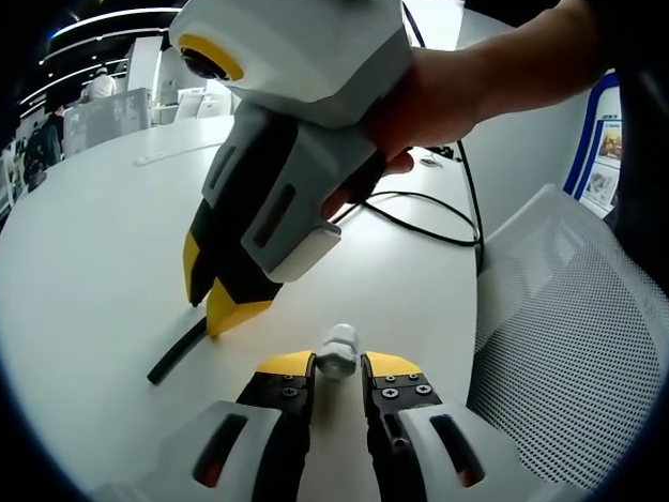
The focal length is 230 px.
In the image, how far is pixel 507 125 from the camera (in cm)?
138.1

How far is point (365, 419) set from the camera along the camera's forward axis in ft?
0.334

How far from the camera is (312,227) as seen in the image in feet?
0.269

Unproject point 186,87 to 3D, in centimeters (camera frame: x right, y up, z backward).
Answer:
(-346.0, 381.0, -336.5)

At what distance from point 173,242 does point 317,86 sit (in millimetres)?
198

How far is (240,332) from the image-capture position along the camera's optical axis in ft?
0.426

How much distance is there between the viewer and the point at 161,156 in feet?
1.136

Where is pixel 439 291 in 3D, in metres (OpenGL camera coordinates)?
(0.104, -0.040, -0.205)

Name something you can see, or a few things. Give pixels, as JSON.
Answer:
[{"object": "cable gland", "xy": [336, 349]}, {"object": "table", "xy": [89, 271]}]

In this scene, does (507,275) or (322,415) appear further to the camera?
(507,275)

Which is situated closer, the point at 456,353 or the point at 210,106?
the point at 456,353

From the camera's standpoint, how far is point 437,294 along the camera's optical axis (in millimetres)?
200

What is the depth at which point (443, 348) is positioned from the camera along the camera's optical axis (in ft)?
0.495

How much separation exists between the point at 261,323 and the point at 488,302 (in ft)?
0.827

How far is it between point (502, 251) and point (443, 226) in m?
0.106

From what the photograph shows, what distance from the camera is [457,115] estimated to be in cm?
7.7

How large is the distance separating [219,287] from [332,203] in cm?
6.8

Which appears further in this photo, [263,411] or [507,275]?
[507,275]
